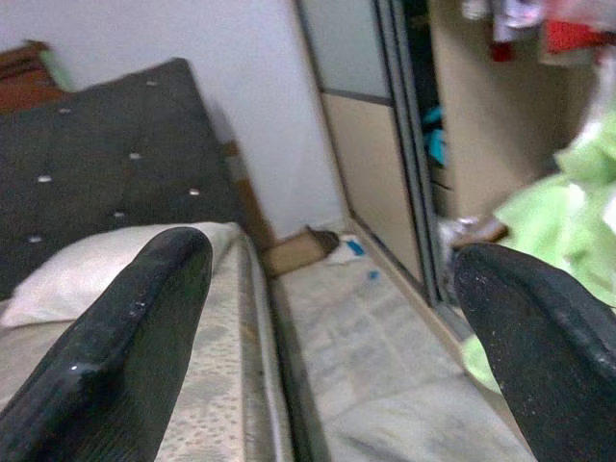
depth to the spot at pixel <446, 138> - 37.9 inches
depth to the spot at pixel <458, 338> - 40.2 inches
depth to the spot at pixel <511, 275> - 3.0 inches
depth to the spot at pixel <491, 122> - 37.8 inches
